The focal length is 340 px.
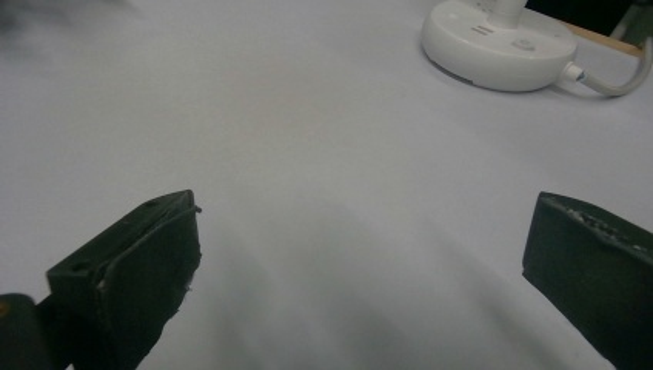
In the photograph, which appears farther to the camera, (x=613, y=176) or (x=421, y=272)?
(x=613, y=176)

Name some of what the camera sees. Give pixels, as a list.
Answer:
- white cable (615, 91)

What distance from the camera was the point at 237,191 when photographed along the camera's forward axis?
16.6cm

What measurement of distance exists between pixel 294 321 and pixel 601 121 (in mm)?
257

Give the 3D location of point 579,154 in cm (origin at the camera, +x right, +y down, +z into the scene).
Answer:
(16.1, -2.0, 20.9)

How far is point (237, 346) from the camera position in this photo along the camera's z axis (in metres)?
0.119

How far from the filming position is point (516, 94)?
25.2cm

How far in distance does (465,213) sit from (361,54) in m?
0.167

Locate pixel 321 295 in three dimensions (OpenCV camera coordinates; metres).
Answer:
(-0.002, 0.044, 0.134)

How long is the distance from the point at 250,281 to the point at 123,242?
0.078 m

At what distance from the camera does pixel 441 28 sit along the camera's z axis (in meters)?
0.253

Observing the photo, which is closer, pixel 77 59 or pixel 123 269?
pixel 123 269

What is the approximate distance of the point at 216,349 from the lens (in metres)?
0.117

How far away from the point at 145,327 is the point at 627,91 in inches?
13.86

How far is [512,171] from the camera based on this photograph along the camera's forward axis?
19.3cm

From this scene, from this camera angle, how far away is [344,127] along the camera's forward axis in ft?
0.684

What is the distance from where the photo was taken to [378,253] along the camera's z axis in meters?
0.149

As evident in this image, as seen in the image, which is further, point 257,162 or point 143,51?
point 143,51
